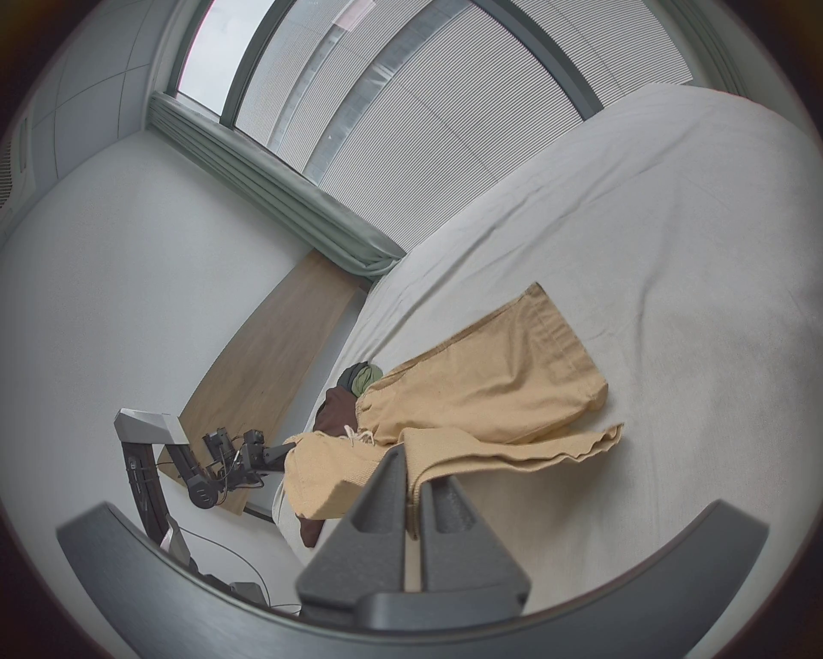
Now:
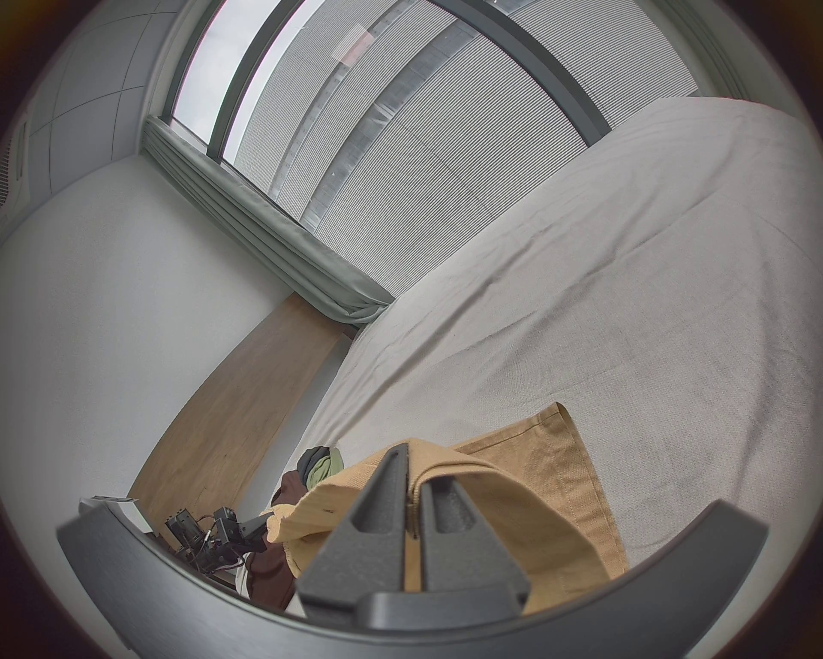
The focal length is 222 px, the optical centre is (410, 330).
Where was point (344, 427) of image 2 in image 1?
[377, 347]
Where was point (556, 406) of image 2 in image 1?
[535, 284]
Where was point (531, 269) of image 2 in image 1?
[524, 217]
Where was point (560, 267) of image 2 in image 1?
[544, 215]
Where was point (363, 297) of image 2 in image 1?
[378, 251]
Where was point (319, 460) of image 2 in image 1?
[360, 370]
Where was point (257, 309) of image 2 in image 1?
[281, 265]
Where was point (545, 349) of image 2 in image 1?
[530, 262]
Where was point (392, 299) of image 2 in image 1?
[405, 253]
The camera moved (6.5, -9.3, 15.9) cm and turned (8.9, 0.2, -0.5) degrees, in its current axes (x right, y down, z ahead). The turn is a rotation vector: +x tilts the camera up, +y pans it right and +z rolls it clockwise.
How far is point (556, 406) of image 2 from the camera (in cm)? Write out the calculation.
Match in image 1: (535, 284)
Lens distortion: too large to triangulate
Estimated depth ≈ 18.1 cm
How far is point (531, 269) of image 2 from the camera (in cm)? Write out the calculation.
Match in image 1: (524, 217)
Lens distortion: too large to triangulate
Estimated depth ≈ 39.0 cm
